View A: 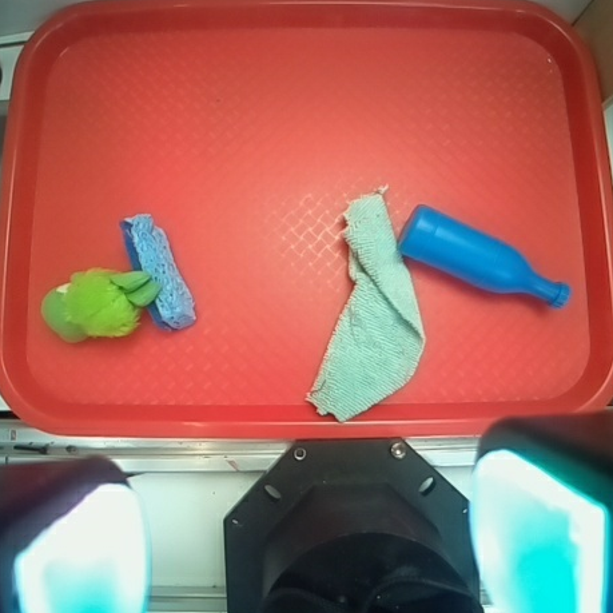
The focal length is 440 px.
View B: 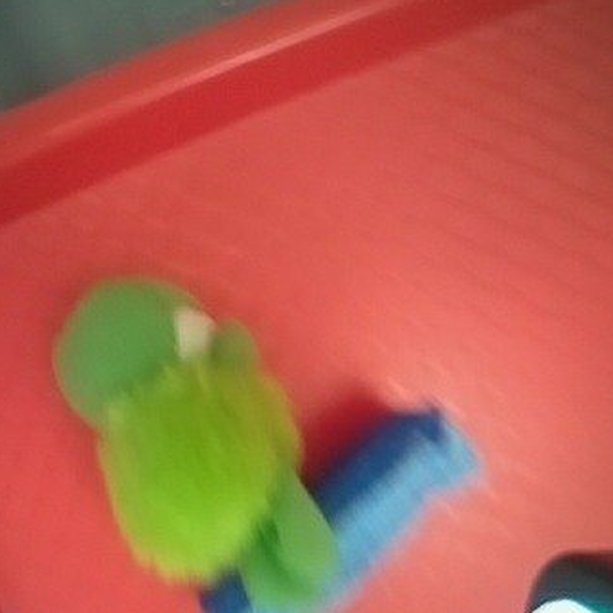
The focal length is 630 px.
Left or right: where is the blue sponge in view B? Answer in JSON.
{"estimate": "right"}
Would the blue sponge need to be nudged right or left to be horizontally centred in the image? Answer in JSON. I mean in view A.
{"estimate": "right"}
